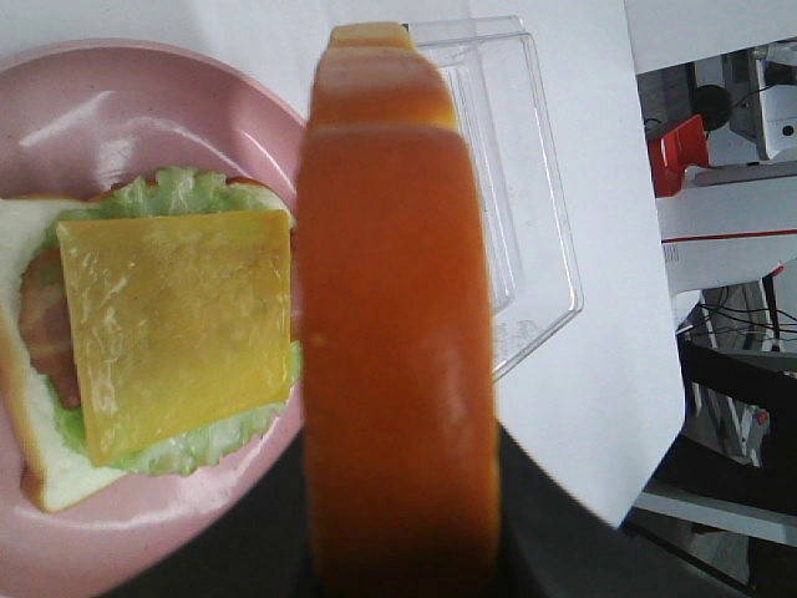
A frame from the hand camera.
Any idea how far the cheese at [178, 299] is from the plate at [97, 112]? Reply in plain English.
Estimated: 7.9cm.
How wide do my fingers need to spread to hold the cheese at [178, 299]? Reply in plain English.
Somewhere near 8.3cm.
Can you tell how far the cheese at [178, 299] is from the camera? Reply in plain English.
Maybe 22.6cm.
